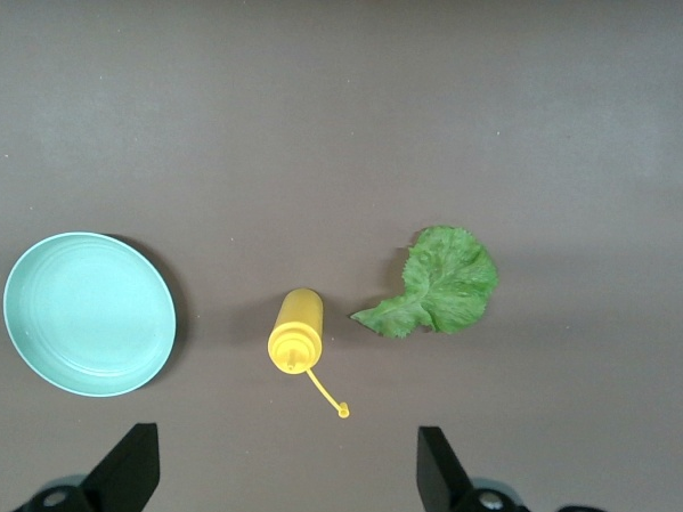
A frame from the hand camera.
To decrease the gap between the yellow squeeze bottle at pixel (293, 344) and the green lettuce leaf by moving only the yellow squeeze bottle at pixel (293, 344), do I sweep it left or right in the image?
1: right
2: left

1

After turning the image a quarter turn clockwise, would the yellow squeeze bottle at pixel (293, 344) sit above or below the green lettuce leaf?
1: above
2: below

1

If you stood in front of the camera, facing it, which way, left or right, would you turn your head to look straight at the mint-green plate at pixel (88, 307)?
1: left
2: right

2

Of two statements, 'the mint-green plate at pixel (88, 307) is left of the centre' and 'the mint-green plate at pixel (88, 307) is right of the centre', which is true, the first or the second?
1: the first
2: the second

1

